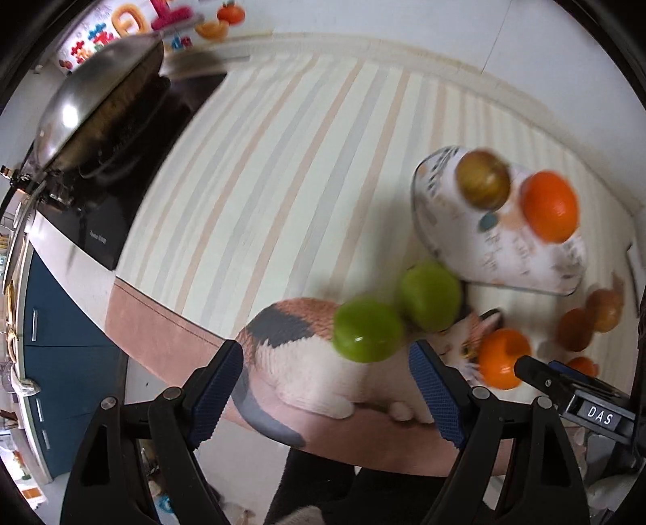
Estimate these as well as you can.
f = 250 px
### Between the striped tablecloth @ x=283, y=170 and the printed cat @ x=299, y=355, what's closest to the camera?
The printed cat.

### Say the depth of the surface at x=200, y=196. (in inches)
Around 10.9 inches.

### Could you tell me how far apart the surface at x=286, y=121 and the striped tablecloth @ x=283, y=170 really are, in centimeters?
Around 8.4 centimeters.

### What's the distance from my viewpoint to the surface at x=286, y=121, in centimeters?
Around 28.8 centimeters.

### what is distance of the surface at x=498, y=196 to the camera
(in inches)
Around 7.6 inches.

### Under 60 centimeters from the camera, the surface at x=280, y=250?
Yes.

